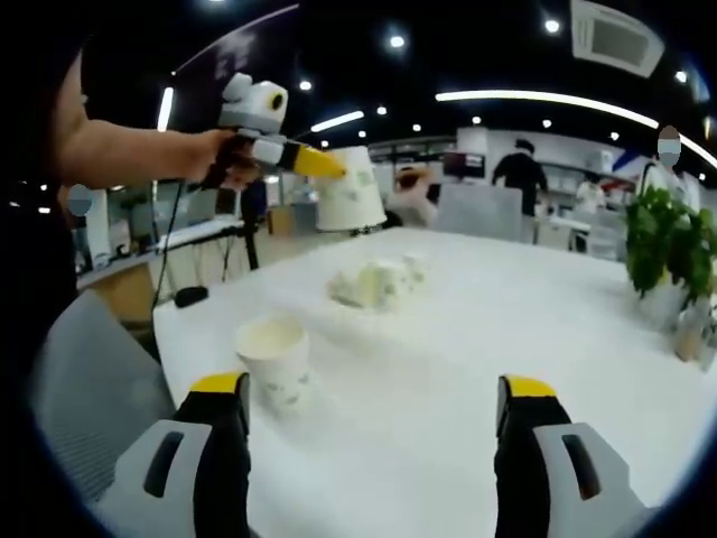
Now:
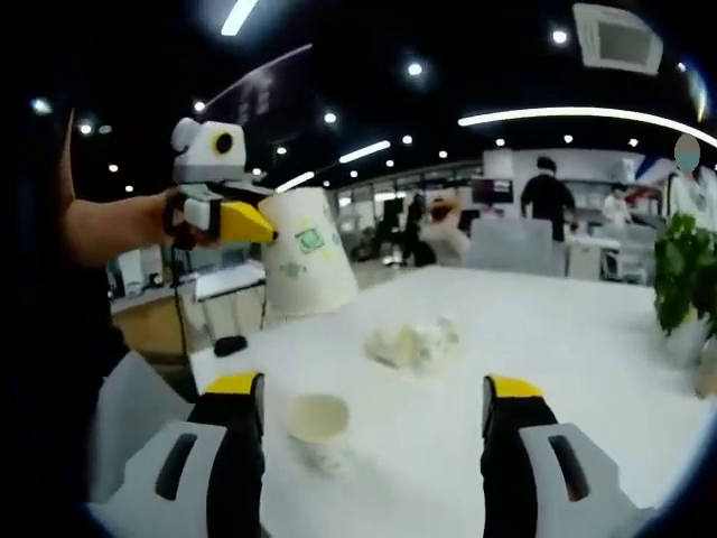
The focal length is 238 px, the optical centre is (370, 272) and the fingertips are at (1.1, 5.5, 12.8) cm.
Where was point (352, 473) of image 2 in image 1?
[311, 410]
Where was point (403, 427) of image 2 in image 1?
[367, 362]
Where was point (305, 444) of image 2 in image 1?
[257, 367]
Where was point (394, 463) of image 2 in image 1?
[358, 399]
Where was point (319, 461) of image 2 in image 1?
[274, 392]
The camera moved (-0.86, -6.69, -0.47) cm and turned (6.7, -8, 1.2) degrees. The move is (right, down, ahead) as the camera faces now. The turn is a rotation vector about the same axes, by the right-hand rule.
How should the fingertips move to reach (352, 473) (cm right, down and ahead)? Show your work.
Same point in image 1: (311, 410)
Lens distortion: too large to triangulate
Estimated depth: about 20.6 cm
Right of the camera: about -2.1 cm
Down from the camera: about 23.7 cm
Offset = (right, down, depth) - fingertips = (-2.1, 23.7, 20.6) - (1.1, 5.5, 12.8) = (-3.2, 18.2, 7.8) cm
Between the fingers? no
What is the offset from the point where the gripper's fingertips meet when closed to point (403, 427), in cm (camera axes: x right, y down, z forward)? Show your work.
Same point in image 1: (367, 362)
Lens distortion: too large to triangulate
Estimated depth: about 27.8 cm
Right of the camera: about 4.7 cm
Down from the camera: about 21.5 cm
Offset = (right, down, depth) - fingertips = (4.7, 21.5, 27.8) - (1.1, 5.5, 12.8) = (3.6, 16.0, 15.0) cm
Between the fingers? no
